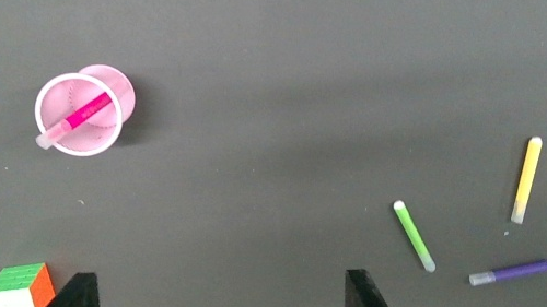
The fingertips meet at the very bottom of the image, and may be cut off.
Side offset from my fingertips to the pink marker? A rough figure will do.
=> Left by 197 millimeters.
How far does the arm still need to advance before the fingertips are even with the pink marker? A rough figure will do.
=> 290 millimeters.
